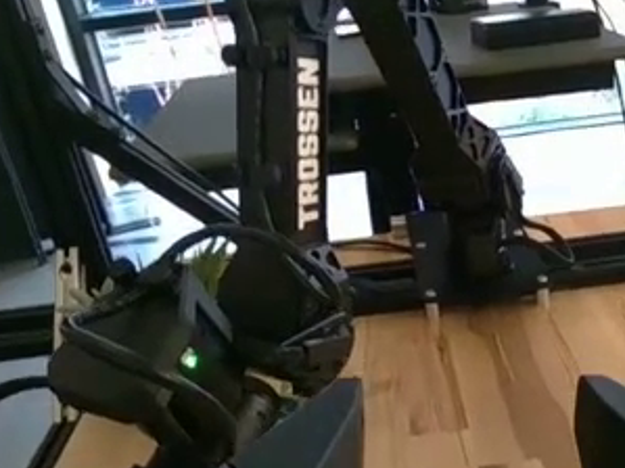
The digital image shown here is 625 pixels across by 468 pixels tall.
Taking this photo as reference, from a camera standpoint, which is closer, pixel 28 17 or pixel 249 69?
pixel 249 69

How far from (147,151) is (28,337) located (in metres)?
0.236

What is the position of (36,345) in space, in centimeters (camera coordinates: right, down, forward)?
(-26.2, 10.9, 69.2)

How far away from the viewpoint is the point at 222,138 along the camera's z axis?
1064mm

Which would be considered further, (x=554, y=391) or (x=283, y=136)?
(x=554, y=391)

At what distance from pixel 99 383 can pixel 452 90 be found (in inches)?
14.54

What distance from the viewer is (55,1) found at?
3.578 meters

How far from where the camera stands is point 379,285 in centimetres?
66.5

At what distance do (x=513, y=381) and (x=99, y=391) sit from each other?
34.2 cm

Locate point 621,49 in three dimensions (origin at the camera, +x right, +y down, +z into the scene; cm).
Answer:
(43.7, -26.4, 92.5)

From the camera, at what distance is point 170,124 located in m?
1.199

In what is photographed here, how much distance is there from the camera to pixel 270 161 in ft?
1.245

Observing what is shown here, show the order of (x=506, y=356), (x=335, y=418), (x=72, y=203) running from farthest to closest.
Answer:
(x=72, y=203), (x=506, y=356), (x=335, y=418)

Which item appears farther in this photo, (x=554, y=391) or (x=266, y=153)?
(x=554, y=391)

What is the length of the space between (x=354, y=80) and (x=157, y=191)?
1.296ft

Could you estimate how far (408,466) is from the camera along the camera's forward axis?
46.1cm

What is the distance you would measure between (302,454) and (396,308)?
587 millimetres

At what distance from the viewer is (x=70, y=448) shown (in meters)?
0.552

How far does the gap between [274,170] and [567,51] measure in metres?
0.738

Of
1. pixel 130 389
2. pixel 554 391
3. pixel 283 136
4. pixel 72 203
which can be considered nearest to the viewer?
pixel 130 389

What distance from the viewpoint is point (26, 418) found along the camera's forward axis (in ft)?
1.966

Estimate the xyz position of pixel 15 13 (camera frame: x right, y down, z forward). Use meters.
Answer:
(-0.218, -0.164, 0.558)

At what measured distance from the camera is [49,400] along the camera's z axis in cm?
61.9
